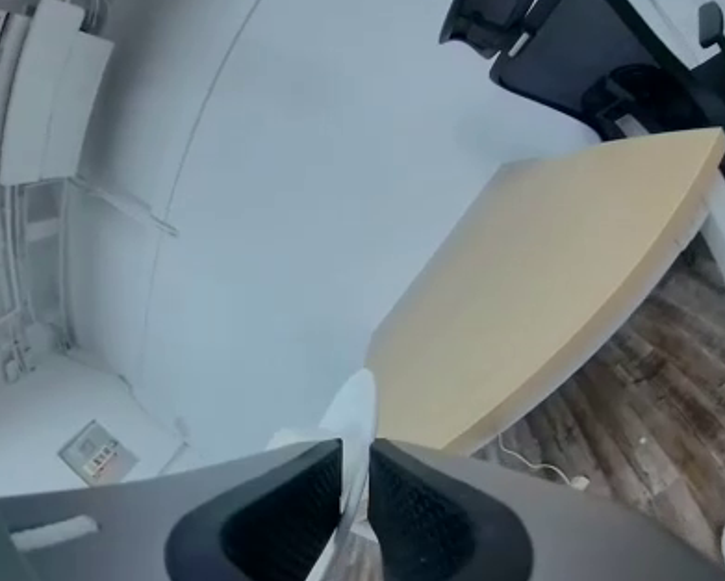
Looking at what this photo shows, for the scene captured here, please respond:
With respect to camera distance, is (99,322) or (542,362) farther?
(99,322)

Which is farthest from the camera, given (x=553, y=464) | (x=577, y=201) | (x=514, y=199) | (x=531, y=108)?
(x=531, y=108)

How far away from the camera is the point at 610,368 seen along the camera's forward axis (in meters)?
0.871

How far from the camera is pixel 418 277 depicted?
4.218 feet

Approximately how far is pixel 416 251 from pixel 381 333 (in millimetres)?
412

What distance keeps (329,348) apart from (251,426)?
101.3cm

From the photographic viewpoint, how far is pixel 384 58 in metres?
1.059

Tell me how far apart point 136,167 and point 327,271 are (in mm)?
1457

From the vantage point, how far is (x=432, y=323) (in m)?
0.767

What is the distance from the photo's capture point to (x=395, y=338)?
100.4cm

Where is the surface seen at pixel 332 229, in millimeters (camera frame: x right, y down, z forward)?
(-142, -296, 1334)

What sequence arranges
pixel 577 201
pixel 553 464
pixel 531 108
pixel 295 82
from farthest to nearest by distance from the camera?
pixel 295 82 > pixel 531 108 > pixel 553 464 > pixel 577 201

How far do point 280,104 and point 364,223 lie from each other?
0.714 metres

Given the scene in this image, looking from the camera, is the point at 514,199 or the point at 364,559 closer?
the point at 514,199

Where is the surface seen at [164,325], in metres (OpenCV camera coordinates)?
(-1.433, 0.241, 1.769)

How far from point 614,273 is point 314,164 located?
1255 millimetres

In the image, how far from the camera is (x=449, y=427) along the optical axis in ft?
1.349

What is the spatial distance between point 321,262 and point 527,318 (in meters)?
1.109

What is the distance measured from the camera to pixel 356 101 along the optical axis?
1139 millimetres

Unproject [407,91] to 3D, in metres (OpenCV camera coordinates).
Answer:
(0.194, -0.869, 1.089)

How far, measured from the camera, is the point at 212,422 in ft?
6.513

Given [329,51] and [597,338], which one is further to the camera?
[329,51]

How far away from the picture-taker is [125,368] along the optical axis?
207.3 cm
